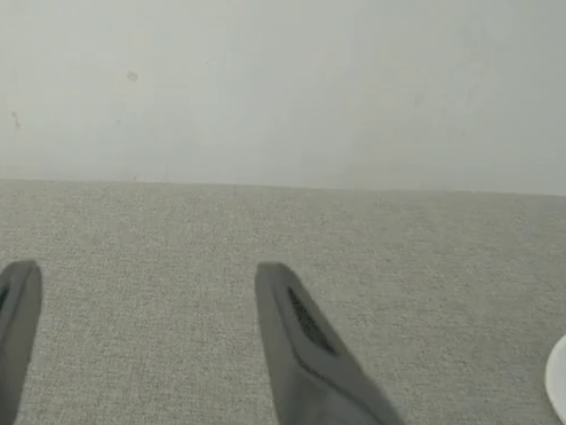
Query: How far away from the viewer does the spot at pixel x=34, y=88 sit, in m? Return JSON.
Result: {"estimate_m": 0.520}
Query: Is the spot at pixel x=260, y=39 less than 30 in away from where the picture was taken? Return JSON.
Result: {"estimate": true}
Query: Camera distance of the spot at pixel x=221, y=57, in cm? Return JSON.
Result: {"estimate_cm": 52.0}
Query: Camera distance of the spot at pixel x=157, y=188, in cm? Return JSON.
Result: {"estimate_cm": 40.8}
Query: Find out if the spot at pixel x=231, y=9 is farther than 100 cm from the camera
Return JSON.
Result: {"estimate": false}
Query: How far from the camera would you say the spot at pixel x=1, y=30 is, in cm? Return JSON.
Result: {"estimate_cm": 48.5}
